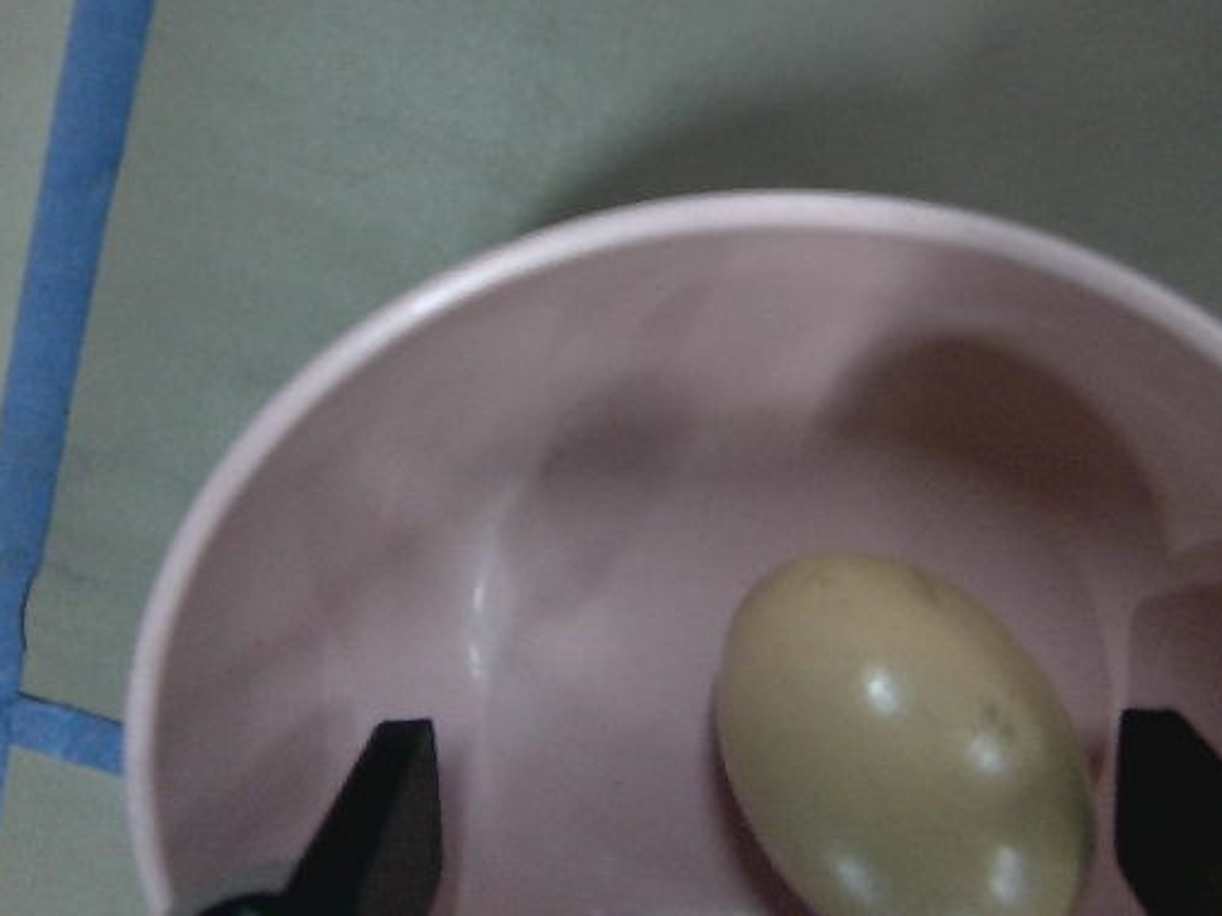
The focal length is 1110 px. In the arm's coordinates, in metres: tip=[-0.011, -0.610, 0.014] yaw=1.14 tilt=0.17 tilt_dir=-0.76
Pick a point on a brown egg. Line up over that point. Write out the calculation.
Brown egg: pixel (902, 753)
Spot straight below the gripper: (767, 741)
Error right in the picture ≈ 0.016 m
Error up in the picture ≈ 0.014 m
Picture right, in the arm's axes = (cos(yaw), sin(yaw)) = (cos(1.14), sin(1.14)) = (0.418, 0.909)
Picture up, in the arm's axes = (-sin(yaw), cos(yaw)) = (-0.909, 0.418)
Move = error right × picture right + error up × picture up = 0.016 × (0.418, 0.909) + 0.014 × (-0.909, 0.418) = (-0.006, 0.020) m
Target = tip + move = (-0.011, -0.610) + (-0.006, 0.020) = (-0.017, -0.590) m
Distance to move = √((-0.006)² + 0.020²) = 0.021 m
Lined up before the move (within 0.02 m)? 0.021 ≥ 0.02, so no
